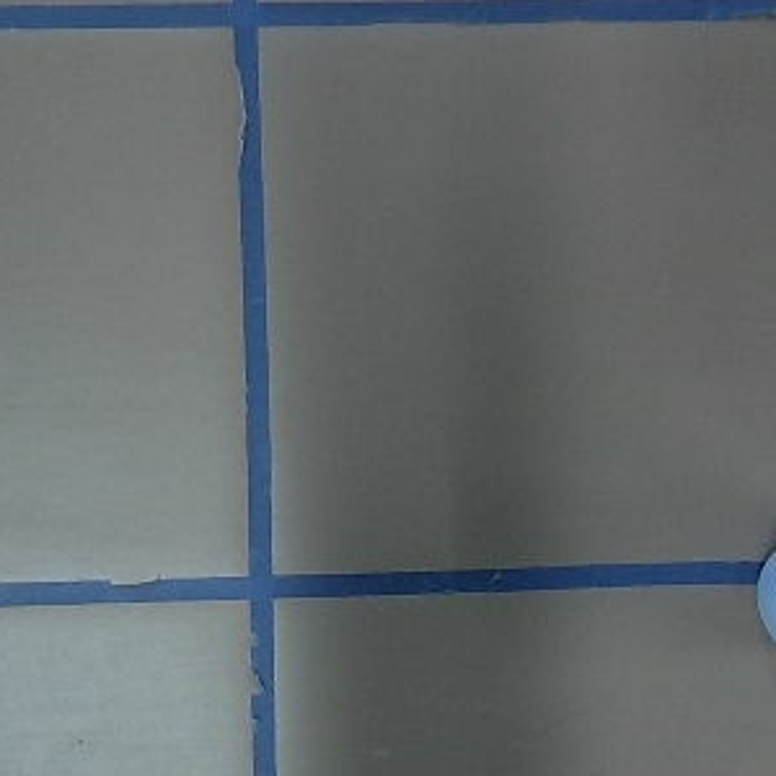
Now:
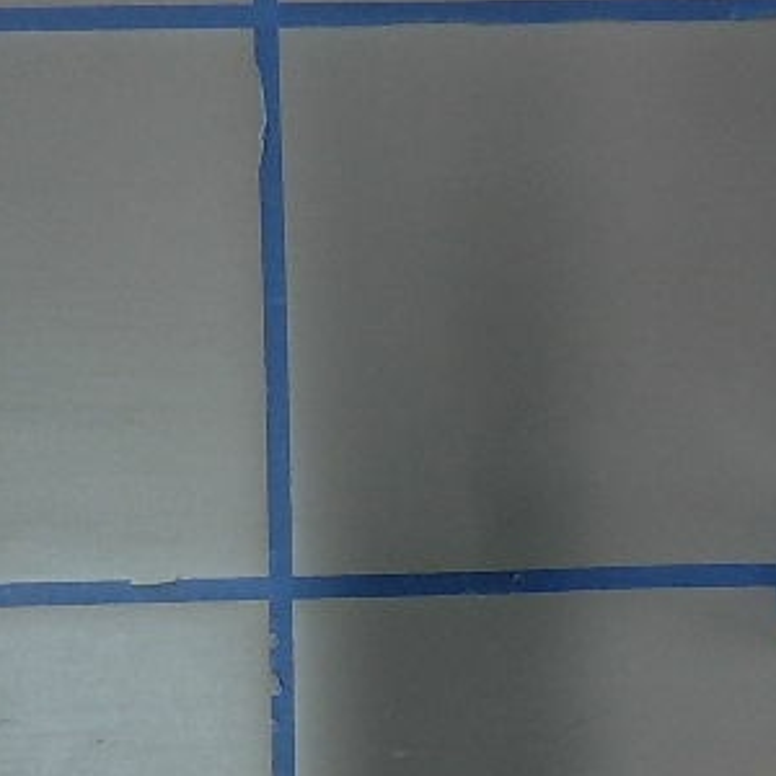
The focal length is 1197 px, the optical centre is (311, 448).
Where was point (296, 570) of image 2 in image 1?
[276, 569]
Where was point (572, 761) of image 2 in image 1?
[553, 760]
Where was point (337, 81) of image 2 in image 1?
[317, 81]
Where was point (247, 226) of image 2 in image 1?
[226, 225]
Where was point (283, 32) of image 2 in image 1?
[262, 31]
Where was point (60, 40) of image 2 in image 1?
[39, 39]
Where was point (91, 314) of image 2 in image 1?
[71, 313]
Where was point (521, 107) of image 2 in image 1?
[500, 107]
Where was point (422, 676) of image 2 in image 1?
[403, 675]
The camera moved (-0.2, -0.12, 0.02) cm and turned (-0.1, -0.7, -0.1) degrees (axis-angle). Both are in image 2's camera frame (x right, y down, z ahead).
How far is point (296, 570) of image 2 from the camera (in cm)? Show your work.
Match in image 1: (276, 569)
Lens distortion: small
Without the rotation = (276, 569) rotated by (0.1, 0.7, 0.1) degrees = (290, 567)
Shift in x = 290 − 296 = -6 px, too small to triangulate
Estimated depth ≈ 51.4 cm
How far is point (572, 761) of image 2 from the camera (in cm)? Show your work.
Match in image 1: (553, 760)
Lens distortion: small
Without the rotation = (553, 760) rotated by (0.1, 0.7, 0.1) degrees = (568, 759)
Shift in x = 568 − 572 = -4 px, too small to triangulate
Estimated depth ≈ 52.3 cm
